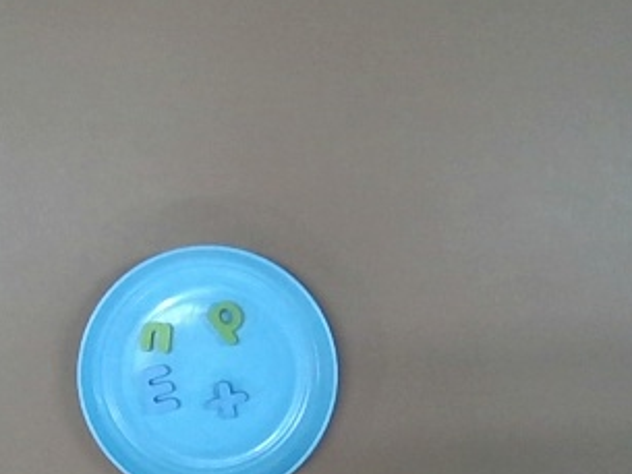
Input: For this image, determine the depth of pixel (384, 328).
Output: ~64.8 centimeters
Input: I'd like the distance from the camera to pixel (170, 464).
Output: ~60.9 centimeters
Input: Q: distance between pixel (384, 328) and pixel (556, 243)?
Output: ~15.2 centimeters
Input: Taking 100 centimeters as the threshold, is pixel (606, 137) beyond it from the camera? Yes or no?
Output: No
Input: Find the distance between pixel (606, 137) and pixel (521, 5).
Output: ~12.3 centimeters
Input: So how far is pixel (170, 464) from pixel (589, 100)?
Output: ~43.7 centimeters
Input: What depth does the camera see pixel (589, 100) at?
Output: ~67.9 centimeters
